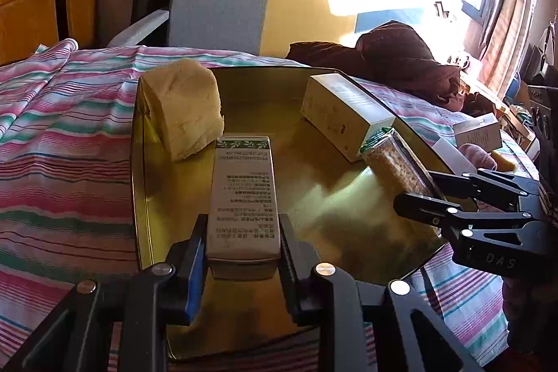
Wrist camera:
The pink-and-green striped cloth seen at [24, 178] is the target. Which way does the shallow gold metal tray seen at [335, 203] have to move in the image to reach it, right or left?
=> Left.
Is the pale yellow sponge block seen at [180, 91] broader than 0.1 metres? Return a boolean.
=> False
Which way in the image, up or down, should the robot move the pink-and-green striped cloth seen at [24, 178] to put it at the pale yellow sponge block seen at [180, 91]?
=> Up.
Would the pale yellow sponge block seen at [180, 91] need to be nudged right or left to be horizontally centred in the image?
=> Right.
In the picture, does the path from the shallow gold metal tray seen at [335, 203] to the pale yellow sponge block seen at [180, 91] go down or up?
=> Up.
